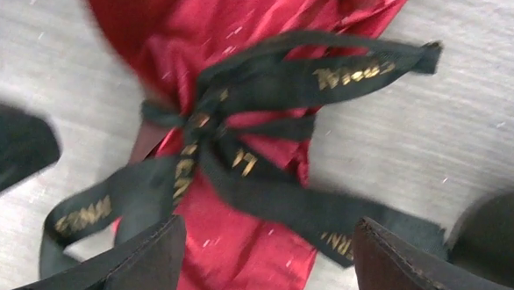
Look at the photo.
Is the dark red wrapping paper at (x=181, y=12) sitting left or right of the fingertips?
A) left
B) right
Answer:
A)
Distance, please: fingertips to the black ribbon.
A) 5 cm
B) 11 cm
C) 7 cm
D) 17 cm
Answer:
C)
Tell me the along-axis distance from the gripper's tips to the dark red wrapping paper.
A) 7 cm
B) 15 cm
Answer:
A)
